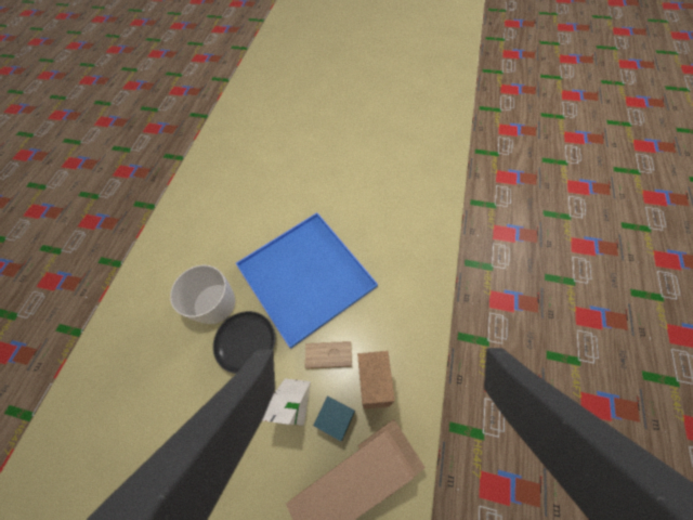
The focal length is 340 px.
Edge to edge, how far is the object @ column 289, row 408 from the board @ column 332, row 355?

1.8 cm

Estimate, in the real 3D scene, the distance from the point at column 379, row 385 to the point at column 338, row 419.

10.1 cm

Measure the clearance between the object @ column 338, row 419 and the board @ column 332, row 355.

4.6 cm

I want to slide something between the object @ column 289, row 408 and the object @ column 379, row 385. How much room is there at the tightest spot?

8.0 cm

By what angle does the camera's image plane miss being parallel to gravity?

63 degrees

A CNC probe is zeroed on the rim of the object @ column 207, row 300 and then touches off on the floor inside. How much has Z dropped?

6.7 cm

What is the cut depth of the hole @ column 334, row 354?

0.4 cm

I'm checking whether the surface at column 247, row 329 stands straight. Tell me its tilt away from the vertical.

90 degrees

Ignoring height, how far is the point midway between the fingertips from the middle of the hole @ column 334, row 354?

10.5 cm

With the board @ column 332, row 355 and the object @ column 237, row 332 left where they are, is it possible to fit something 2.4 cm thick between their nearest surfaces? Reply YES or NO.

YES

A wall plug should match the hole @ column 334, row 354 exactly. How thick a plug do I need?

2.0 cm

